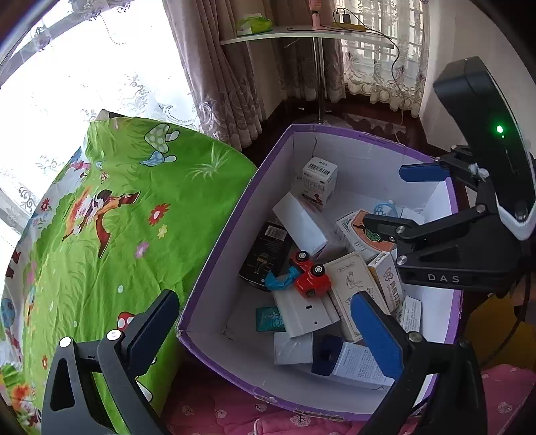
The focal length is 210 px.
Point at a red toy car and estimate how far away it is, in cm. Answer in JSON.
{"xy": [313, 283], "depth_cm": 20.7}
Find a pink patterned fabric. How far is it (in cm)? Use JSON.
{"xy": [203, 404], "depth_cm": 16.4}
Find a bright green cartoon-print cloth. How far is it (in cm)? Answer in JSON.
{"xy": [129, 224], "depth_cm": 24.6}
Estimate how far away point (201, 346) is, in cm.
16.1
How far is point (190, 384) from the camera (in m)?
0.179
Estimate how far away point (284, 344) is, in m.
0.205
